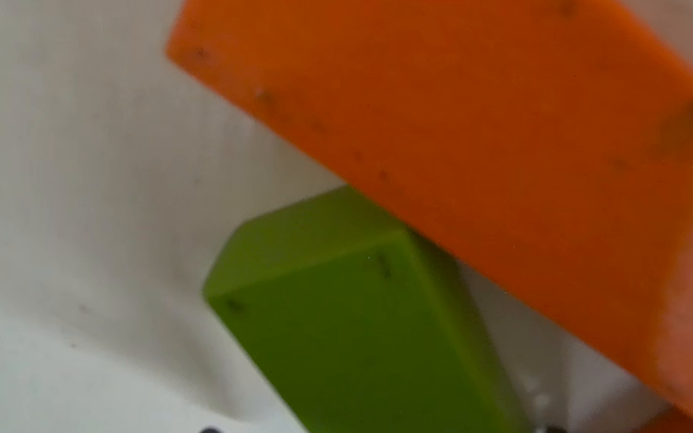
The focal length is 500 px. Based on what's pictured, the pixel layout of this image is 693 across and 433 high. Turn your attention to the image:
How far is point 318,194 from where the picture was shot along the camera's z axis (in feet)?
0.24

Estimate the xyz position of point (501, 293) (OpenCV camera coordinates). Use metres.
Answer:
(0.024, 0.011, 0.075)

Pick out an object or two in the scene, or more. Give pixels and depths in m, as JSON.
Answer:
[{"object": "green block", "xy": [368, 365], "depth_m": 0.069}]

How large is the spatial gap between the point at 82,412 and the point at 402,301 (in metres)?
0.09

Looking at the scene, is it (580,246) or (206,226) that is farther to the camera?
(206,226)

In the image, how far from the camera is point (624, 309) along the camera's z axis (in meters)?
0.06

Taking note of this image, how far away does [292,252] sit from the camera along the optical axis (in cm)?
6.4

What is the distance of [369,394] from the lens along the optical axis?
0.07m

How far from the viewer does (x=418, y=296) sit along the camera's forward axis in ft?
0.20

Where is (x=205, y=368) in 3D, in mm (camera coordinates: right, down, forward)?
(-26, 27, 100)

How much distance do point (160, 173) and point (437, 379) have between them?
4.8 centimetres

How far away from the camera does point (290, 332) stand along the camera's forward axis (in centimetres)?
6.8

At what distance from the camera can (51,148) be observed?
7.6 cm

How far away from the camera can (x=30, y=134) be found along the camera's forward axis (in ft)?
0.25

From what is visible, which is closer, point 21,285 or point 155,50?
point 155,50

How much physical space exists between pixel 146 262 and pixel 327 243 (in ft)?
0.13

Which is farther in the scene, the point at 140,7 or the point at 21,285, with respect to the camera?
the point at 21,285
